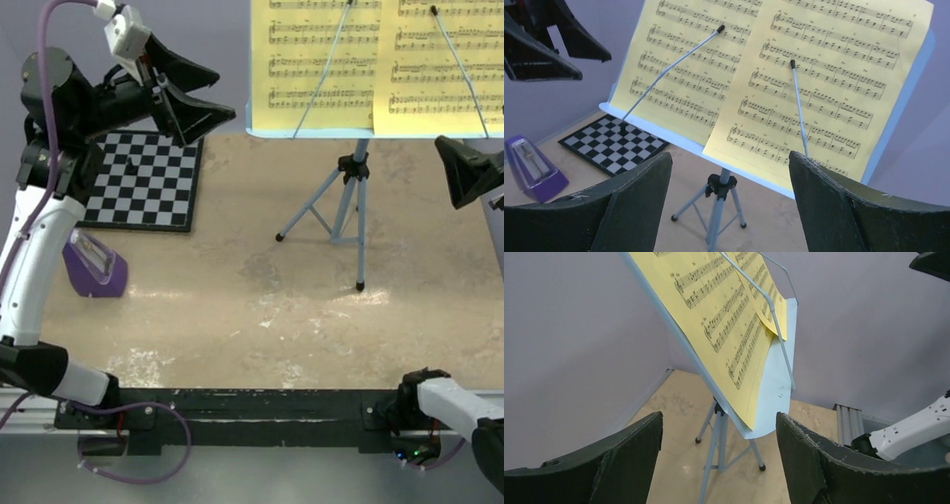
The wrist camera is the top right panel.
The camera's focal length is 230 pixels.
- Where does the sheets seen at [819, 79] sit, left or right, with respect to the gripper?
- Right
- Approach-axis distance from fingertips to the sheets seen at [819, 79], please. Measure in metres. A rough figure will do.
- 0.17 m
